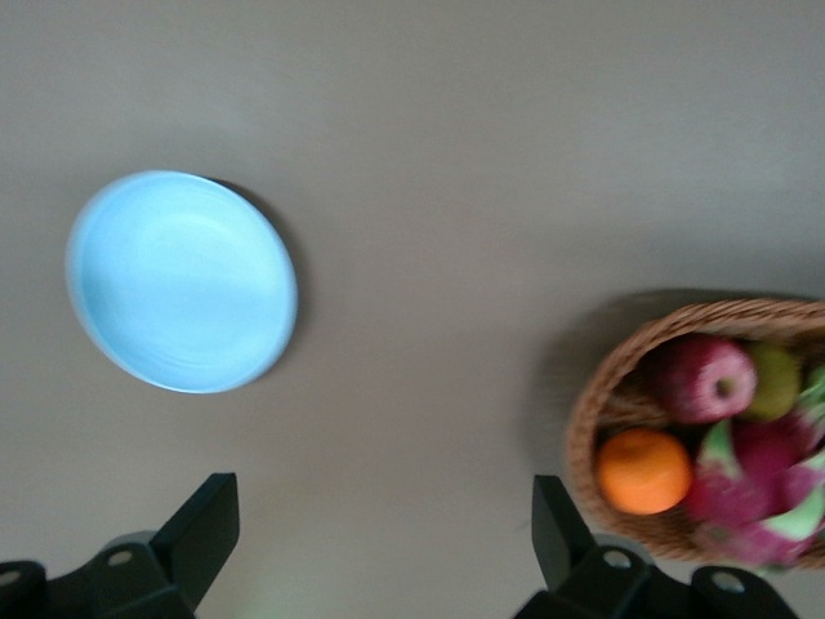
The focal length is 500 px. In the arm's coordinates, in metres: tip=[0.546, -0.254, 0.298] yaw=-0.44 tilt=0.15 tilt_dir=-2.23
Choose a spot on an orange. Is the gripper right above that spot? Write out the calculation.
Orange: pixel (642, 464)
Going straight down, the gripper lands at: (416, 305)
Error right in the image ≈ 0.189 m
Error up in the image ≈ -0.123 m
Image right, in the arm's axes = (cos(yaw), sin(yaw)) = (cos(-0.44), sin(-0.44)) = (0.905, -0.426)
Image up, in the arm's axes = (-sin(yaw), cos(yaw)) = (0.426, 0.905)
Move = error right × image right + error up × image up = 0.189 × (0.905, -0.426) + (-0.123) × (0.426, 0.905) = (0.119, -0.192) m
Goal = tip + move = (0.546, -0.254) + (0.119, -0.192) = (0.665, -0.446) m
Distance to move = √(0.119² + (-0.192)²) = 0.226 m
Lined up (within 0.02 m)? 0.226 ≥ 0.02, so no
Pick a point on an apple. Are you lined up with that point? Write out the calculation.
Apple: pixel (700, 374)
Going straight down, the gripper lands at: (416, 305)
Error right in the image ≈ 0.217 m
Error up in the image ≈ -0.037 m
Image right, in the arm's axes = (cos(yaw), sin(yaw)) = (cos(-0.44), sin(-0.44)) = (0.905, -0.426)
Image up, in the arm's axes = (-sin(yaw), cos(yaw)) = (0.426, 0.905)
Move = error right × image right + error up × image up = 0.217 × (0.905, -0.426) + (-0.037) × (0.426, 0.905) = (0.181, -0.126) m
Goal = tip + move = (0.546, -0.254) + (0.181, -0.126) = (0.727, -0.380) m
Distance to move = √(0.181² + (-0.126)²) = 0.221 m
Lined up (within 0.02 m)? 0.221 ≥ 0.02, so no
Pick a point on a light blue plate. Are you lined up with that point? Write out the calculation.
Light blue plate: pixel (182, 274)
Going straight down, the gripper lands at: (416, 305)
Error right in the image ≈ -0.211 m
Error up in the image ≈ 0.033 m
Image right, in the arm's axes = (cos(yaw), sin(yaw)) = (cos(-0.44), sin(-0.44)) = (0.905, -0.426)
Image up, in the arm's axes = (-sin(yaw), cos(yaw)) = (0.426, 0.905)
Move = error right × image right + error up × image up = -0.211 × (0.905, -0.426) + 0.033 × (0.426, 0.905) = (-0.177, 0.120) m
Goal = tip + move = (0.546, -0.254) + (-0.177, 0.120) = (0.369, -0.134) m
Distance to move = √((-0.177)² + 0.120²) = 0.214 m
Lined up (within 0.02 m)? 0.214 ≥ 0.02, so no
